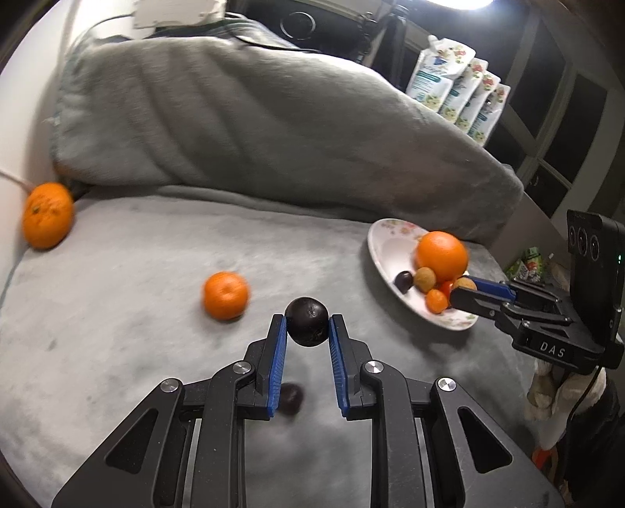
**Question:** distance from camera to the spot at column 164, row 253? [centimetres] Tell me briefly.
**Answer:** Measured from the camera, the spot at column 164, row 253 is 19.9 centimetres away.

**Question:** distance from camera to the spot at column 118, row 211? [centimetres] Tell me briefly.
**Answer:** Measured from the camera, the spot at column 118, row 211 is 21.0 centimetres away.

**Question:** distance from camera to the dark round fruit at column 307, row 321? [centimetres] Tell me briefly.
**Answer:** Measured from the camera, the dark round fruit at column 307, row 321 is 11.5 centimetres away.

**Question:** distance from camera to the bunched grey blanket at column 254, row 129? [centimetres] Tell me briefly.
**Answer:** Measured from the camera, the bunched grey blanket at column 254, row 129 is 21.9 centimetres away.

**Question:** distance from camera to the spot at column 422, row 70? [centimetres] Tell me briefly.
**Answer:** Measured from the camera, the spot at column 422, row 70 is 36.8 centimetres away.

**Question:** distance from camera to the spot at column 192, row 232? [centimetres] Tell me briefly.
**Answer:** Measured from the camera, the spot at column 192, row 232 is 22.9 centimetres away.

